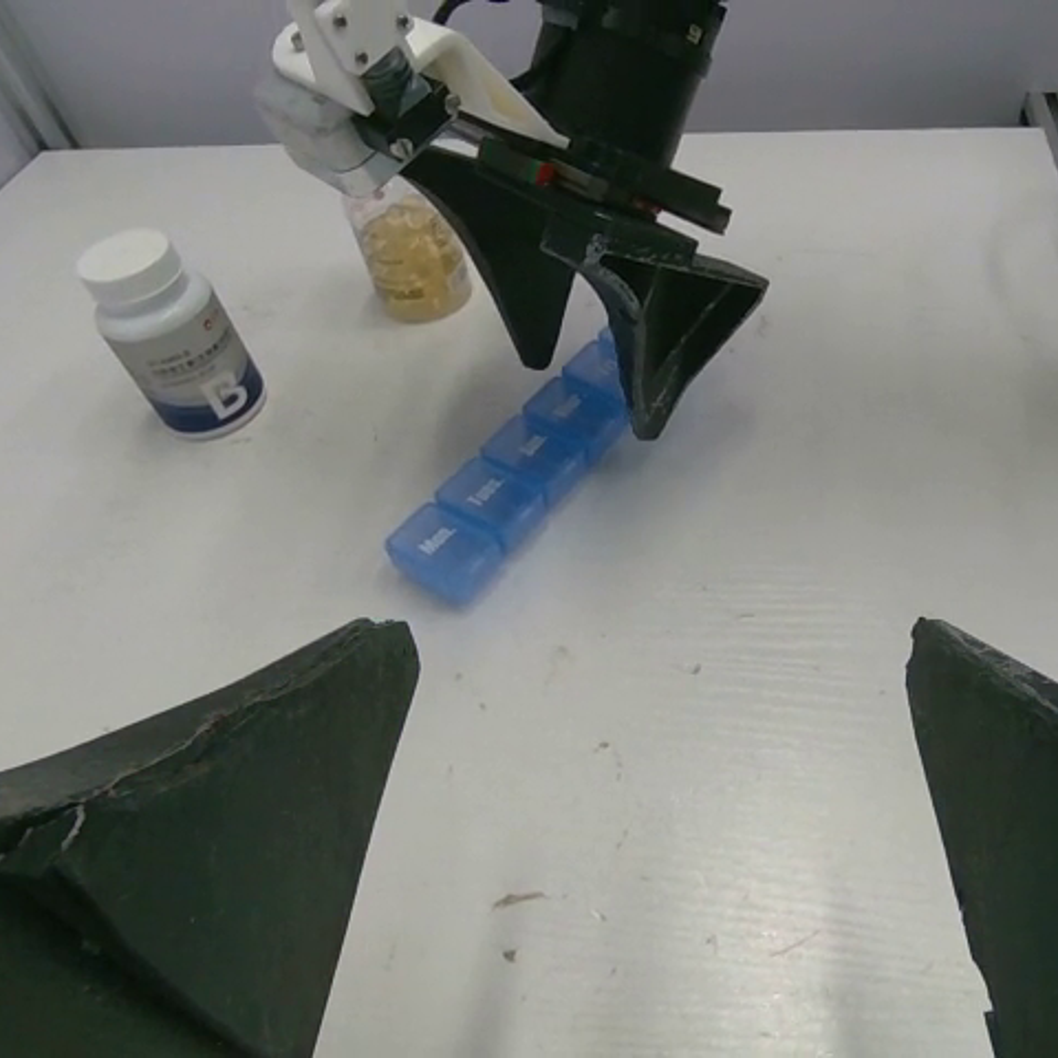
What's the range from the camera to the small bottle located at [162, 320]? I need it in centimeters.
36.8 centimeters.

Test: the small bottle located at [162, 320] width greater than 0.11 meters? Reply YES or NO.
NO.

